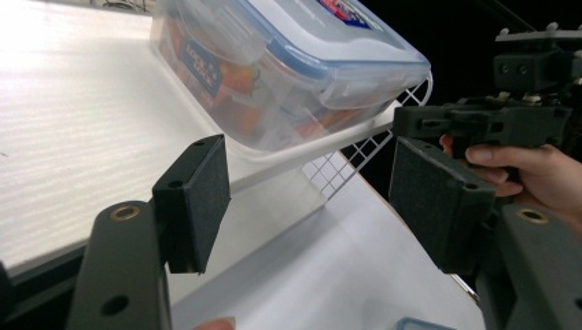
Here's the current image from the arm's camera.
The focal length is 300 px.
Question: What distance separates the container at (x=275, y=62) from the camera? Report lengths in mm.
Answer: 126

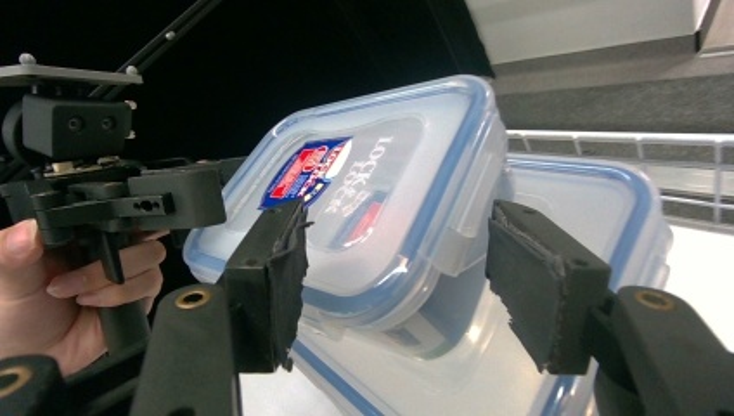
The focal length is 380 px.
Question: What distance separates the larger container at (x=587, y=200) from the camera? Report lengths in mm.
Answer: 136

